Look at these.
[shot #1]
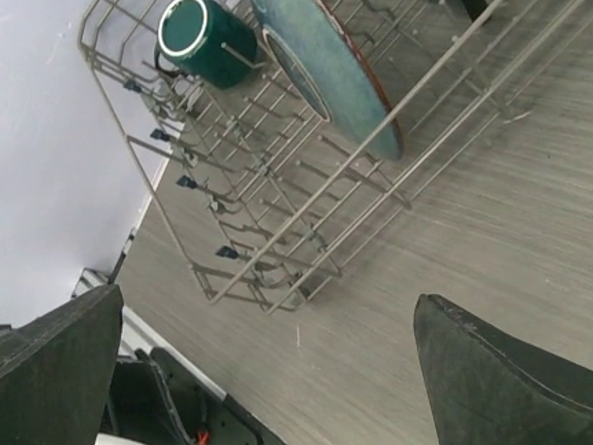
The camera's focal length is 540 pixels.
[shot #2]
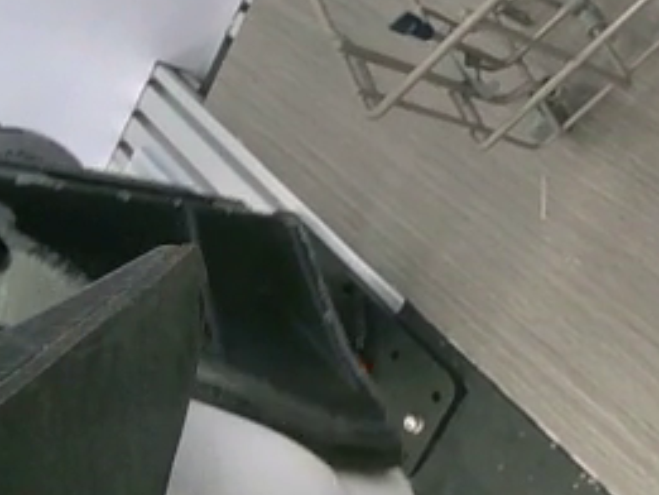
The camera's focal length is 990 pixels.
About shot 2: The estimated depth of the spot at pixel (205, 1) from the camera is 0.797 m.
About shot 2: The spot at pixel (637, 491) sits 0.469 m from the camera.
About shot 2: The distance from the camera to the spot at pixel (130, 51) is 0.790 m.
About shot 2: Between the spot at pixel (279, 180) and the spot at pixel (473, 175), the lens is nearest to the spot at pixel (473, 175).
